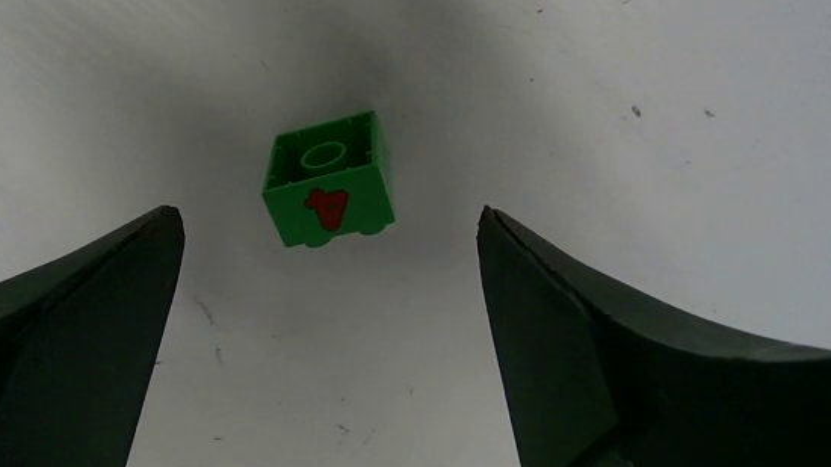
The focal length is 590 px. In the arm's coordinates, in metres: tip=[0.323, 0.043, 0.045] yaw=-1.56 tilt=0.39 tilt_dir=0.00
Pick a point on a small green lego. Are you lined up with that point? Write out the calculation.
Small green lego: pixel (328, 174)
Where the gripper would land: (330, 202)
Error right in the picture ≈ 0.000 m
Error up in the picture ≈ 0.005 m
Picture right, in the arm's axes = (cos(yaw), sin(yaw)) = (cos(-1.56), sin(-1.56)) = (0.011, -1.000)
Picture up, in the arm's axes = (-sin(yaw), cos(yaw)) = (1.000, 0.011)
Move = error right × picture right + error up × picture up = 0.000 × (0.011, -1.000) + 0.005 × (1.000, 0.011) = (0.005, 0.000) m
New position = tip + move = (0.323, 0.043) + (0.005, 0.000) = (0.328, 0.043) m
Distance to move = √(0.005² + 0.000²) = 0.005 m
Lined up (within 0.02 m)? 0.005 < 0.02, so yes
